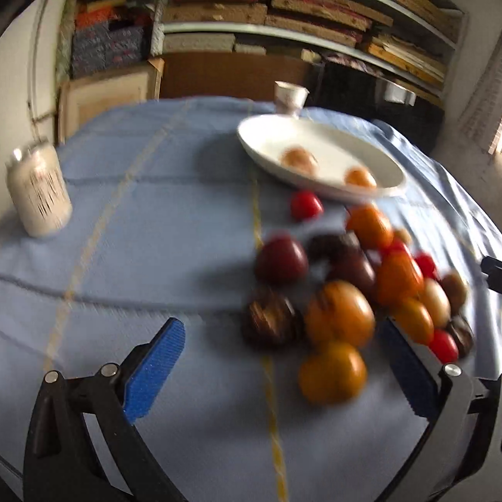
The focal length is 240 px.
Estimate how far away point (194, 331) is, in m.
0.143
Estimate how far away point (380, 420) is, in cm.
11.6
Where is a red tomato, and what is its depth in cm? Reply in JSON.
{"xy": [306, 206], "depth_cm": 22.1}
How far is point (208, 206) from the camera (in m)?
0.229
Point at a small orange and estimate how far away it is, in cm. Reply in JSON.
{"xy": [371, 225], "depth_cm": 19.8}
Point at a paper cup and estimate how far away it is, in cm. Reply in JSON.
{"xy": [289, 100], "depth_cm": 44.9}
